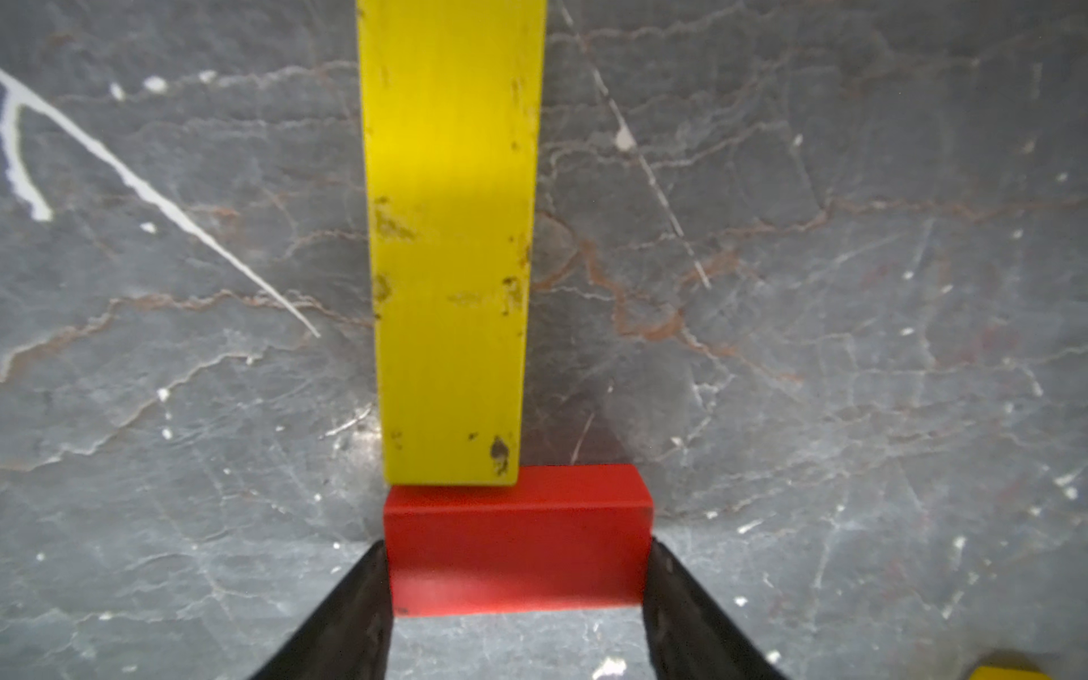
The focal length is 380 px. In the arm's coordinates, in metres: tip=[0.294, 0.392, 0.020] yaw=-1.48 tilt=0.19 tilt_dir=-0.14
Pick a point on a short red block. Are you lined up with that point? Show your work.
Short red block: at (517, 542)
Going straight down, the gripper lands at: (529, 558)
Error right in the image ≈ -0.003 m
Error up in the image ≈ 0.014 m
Image right, in the arm's axes = (cos(yaw), sin(yaw)) = (cos(-1.48), sin(-1.48)) = (0.091, -0.996)
Image up, in the arm's axes = (-sin(yaw), cos(yaw)) = (0.996, 0.091)
Move = error right * image right + error up * image up = -0.003 * (0.091, -0.996) + 0.014 * (0.996, 0.091) = (0.014, 0.004) m
Goal = tip + move = (0.294, 0.392) + (0.014, 0.004) = (0.308, 0.396) m
Distance to move = sqrt(0.014^2 + 0.004^2) = 0.015 m
Lined up (within 0.02 m)? 0.015 < 0.02, so yes
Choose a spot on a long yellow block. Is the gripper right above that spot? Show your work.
Long yellow block: at (450, 237)
Going straight down, the gripper lands at: (529, 558)
Error right in the image ≈ -0.014 m
Error up in the image ≈ 0.073 m
Image right, in the arm's axes = (cos(yaw), sin(yaw)) = (cos(-1.48), sin(-1.48)) = (0.091, -0.996)
Image up, in the arm's axes = (-sin(yaw), cos(yaw)) = (0.996, 0.091)
Move = error right * image right + error up * image up = -0.014 * (0.091, -0.996) + 0.073 * (0.996, 0.091) = (0.071, 0.021) m
Goal = tip + move = (0.294, 0.392) + (0.071, 0.021) = (0.365, 0.413) m
Distance to move = sqrt(0.071^2 + 0.021^2) = 0.074 m
Lined up (within 0.02 m)? 0.074 >= 0.02, so no
